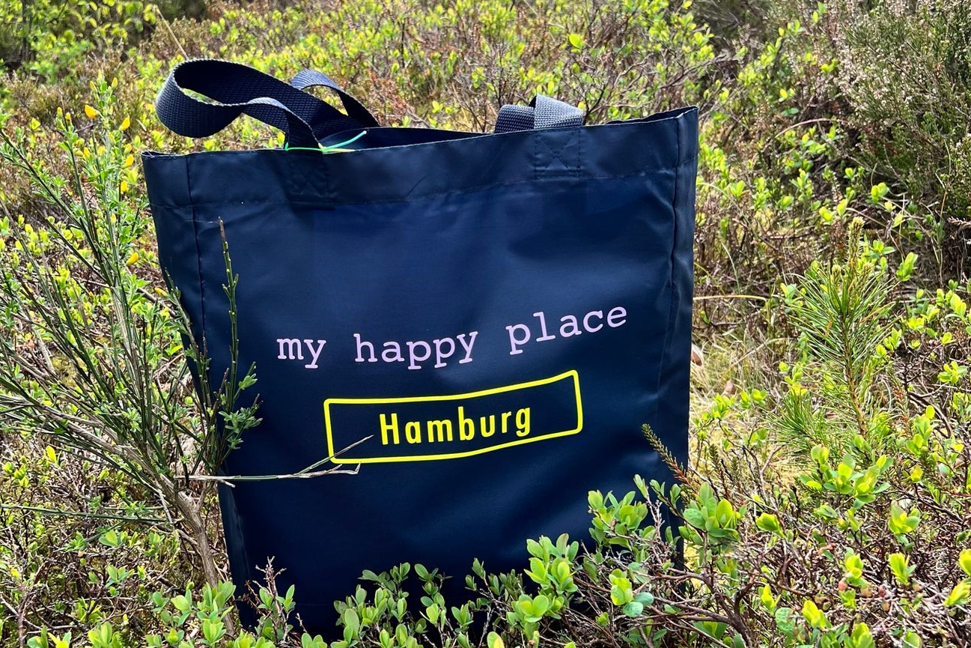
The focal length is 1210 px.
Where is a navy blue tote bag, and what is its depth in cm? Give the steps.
Position in the image: (429, 320)
Opposite edges: (160, 259), (689, 380)
Size in the image = √((689 - 160)² + (380 - 259)²) = 543 px
Physical size ≈ 36.0 cm
Distance = focal length · physical size / size in the image = 1210 · 36.0 / 543 = 80.2 cm
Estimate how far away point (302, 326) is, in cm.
79.4
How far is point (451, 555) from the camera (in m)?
0.825
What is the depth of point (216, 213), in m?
0.792
